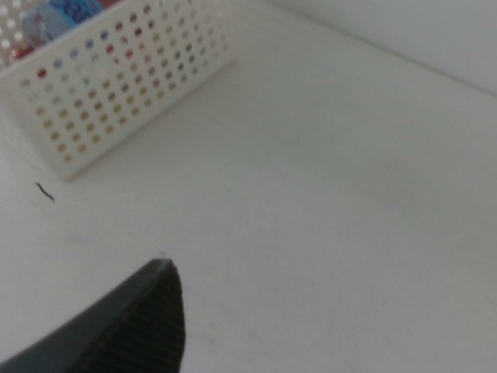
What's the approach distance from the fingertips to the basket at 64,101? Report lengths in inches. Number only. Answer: 14.9
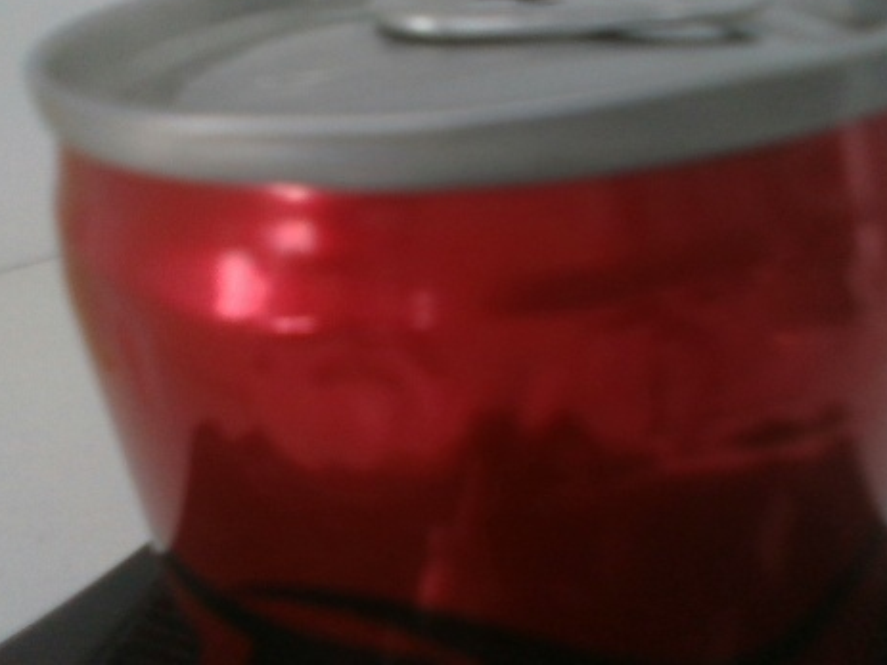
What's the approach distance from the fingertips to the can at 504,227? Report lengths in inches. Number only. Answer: 8.7
